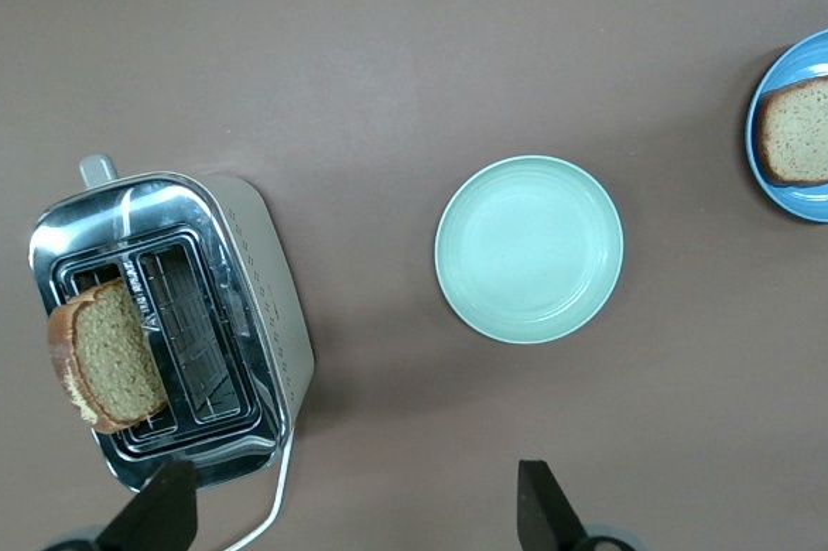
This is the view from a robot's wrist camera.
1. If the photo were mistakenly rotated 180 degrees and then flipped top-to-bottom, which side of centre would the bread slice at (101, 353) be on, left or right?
right
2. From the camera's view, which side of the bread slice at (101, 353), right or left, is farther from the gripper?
left
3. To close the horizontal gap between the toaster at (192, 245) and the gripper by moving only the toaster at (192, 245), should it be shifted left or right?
right
